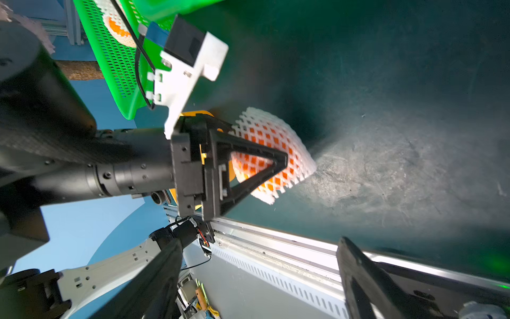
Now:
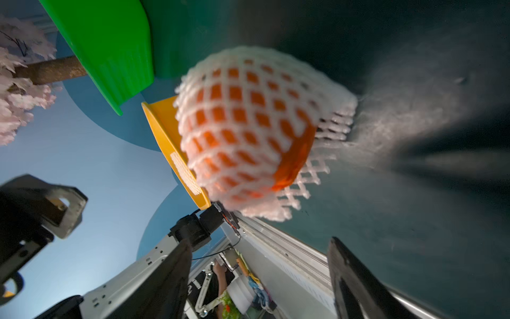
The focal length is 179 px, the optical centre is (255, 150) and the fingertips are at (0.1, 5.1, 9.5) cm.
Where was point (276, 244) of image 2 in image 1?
[253, 245]
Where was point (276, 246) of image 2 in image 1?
[253, 247]
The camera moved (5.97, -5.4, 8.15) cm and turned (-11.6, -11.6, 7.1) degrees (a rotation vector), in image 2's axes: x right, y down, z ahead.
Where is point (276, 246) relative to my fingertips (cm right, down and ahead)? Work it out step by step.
Same point in image 1: (253, 247)
Lens distortion: small
Without the rotation = (253, 247) rotated by (11.6, 11.6, -7.1) degrees = (298, 203)
Parallax in y = 203 - 246 = -43 px
Pixels from centre = 203 - 150 = 53 px
Depth = (focal length * move down - pixels from centre * move ahead) / parallax = (179 * (-5.4) - 53 * 8.15) / (-43) = (-966.6 - 431.95) / (-43) = -1398.55 / (-43) = 32.5 cm
Right of the camera ~ 3.9 cm
Down from the camera ~ 16.3 cm
Offset = (right, down, depth) - fingertips = (3.9, 16.3, 32.5) - (0.1, 5.1, 9.5) = (3.8, 11.2, 23.0) cm
Between the fingers? no
